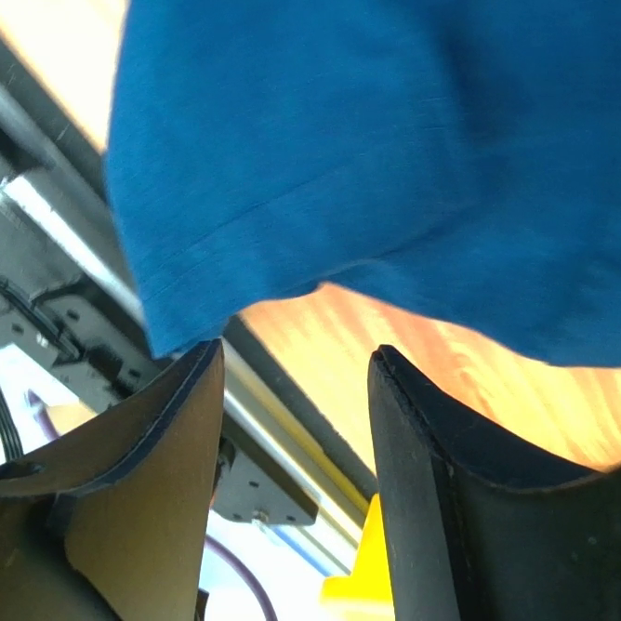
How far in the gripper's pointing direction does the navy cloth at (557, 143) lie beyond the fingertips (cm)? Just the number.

4.0

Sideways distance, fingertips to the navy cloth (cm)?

right: 6.6

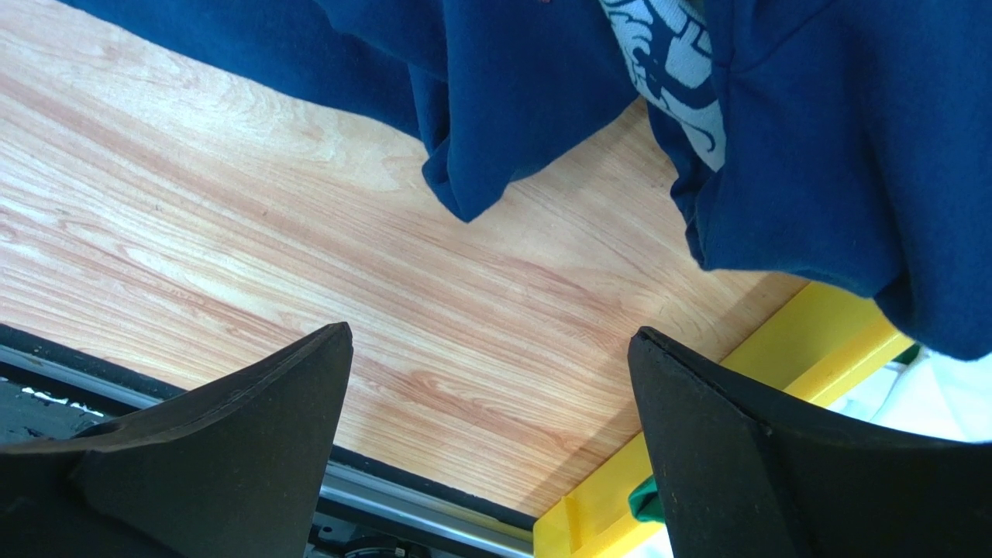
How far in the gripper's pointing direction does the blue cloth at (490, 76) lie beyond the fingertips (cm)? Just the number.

4.4

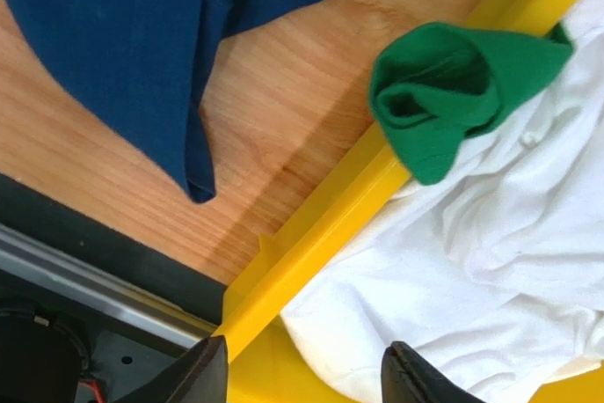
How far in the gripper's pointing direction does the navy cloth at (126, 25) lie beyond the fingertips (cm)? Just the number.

13.4

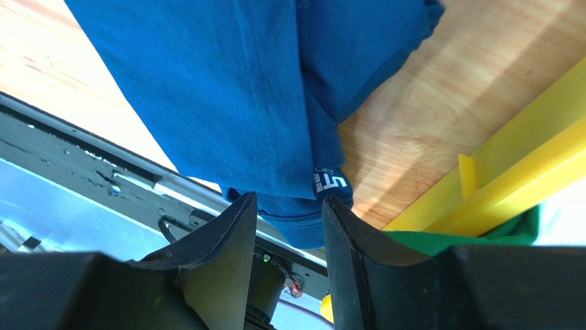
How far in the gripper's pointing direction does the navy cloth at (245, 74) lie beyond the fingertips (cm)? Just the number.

3.5

